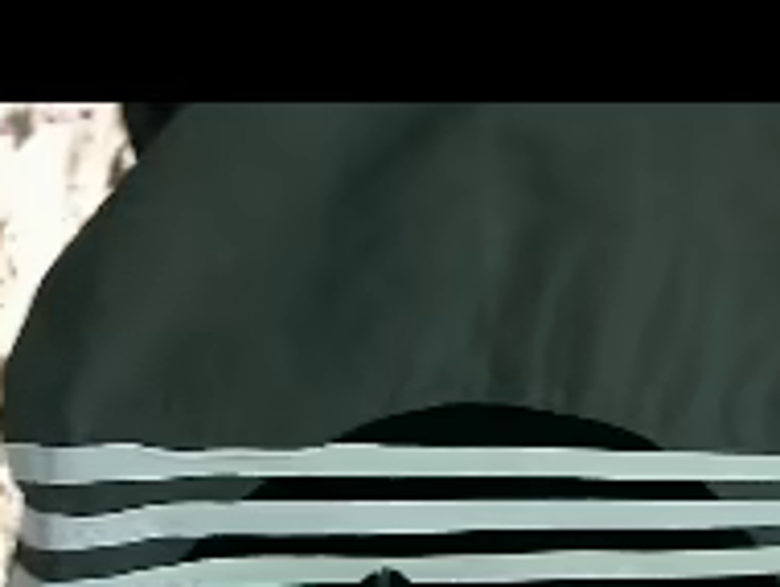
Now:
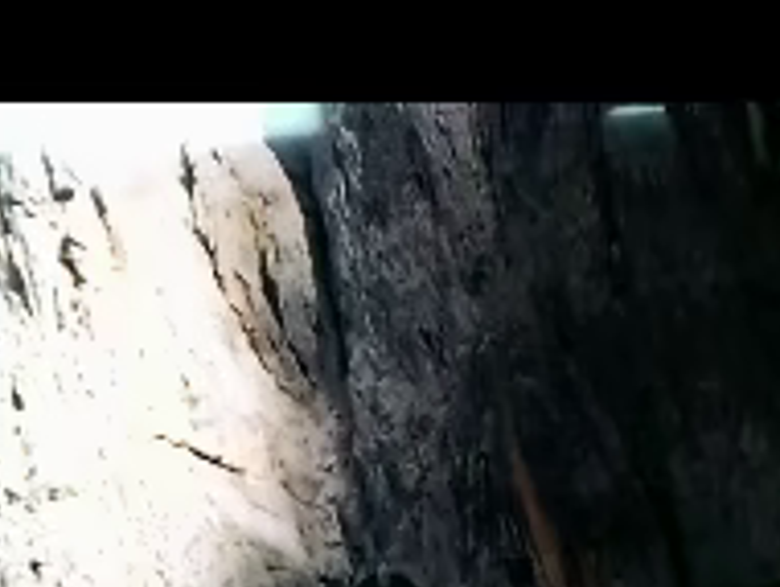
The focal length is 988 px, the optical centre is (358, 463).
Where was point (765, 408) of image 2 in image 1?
out of view
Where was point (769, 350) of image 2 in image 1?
out of view
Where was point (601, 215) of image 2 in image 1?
out of view
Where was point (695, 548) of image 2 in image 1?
out of view
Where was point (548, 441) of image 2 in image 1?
out of view
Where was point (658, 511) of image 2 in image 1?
out of view
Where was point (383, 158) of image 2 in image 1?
out of view
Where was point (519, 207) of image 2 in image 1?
out of view
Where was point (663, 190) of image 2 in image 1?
out of view
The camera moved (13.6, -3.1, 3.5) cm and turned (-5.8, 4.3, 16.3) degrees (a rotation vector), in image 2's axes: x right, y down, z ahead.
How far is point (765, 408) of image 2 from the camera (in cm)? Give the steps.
In image 1: out of view, so can't triangulate
Estimated depth ≈ 39.7 cm
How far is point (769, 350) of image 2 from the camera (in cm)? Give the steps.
In image 1: out of view, so can't triangulate
Estimated depth ≈ 40.0 cm
